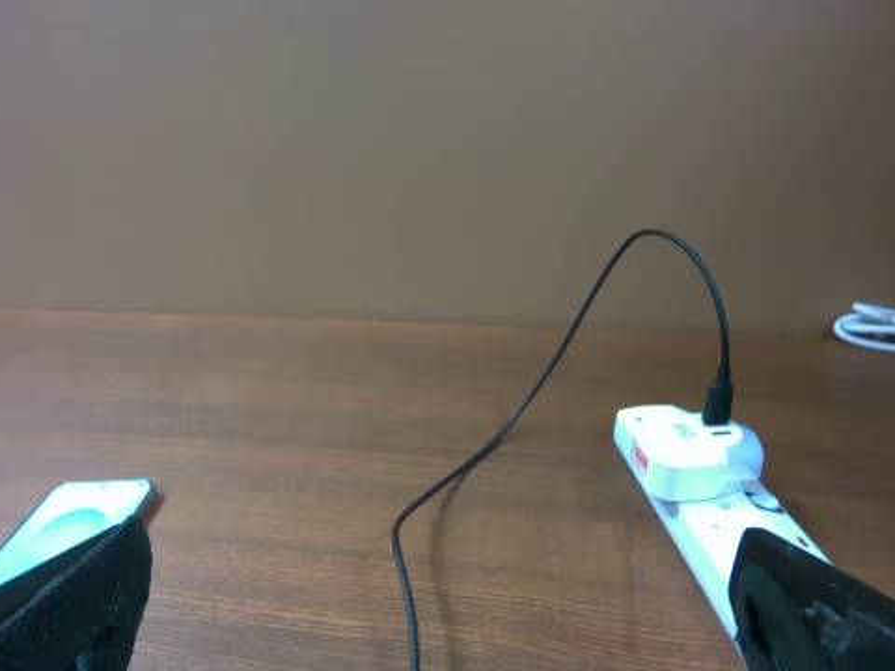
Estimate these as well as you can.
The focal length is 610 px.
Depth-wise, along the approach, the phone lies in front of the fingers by 213 millimetres.
